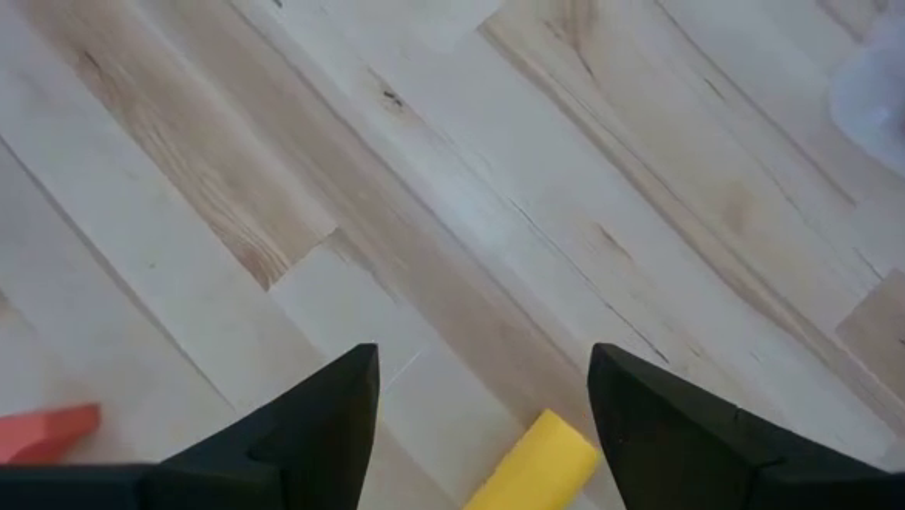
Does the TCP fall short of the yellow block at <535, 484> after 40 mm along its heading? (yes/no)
yes
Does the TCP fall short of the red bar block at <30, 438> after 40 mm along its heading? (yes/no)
yes
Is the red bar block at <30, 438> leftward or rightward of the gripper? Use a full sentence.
Aligning the TCP with the red bar block at <30, 438> requires a shift to the left.
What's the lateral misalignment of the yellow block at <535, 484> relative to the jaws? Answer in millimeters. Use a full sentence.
In the left-right direction, the yellow block at <535, 484> is displaced from the claw by 25 mm to the right.
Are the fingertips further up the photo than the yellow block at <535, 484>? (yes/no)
Yes.
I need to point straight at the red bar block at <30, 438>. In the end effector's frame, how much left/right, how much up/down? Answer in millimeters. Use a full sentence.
To center the red bar block at <30, 438> on the tool axis, the gripper moves 167 mm to the left and 66 mm down.
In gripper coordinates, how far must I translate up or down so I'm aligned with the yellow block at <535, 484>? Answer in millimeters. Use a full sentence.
The up/down move of the end effector in its own frame that lines it up with the yellow block at <535, 484> is 85 mm down.
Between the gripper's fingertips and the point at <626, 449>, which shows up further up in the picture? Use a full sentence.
In the picture, the gripper's fingertips appear further up.
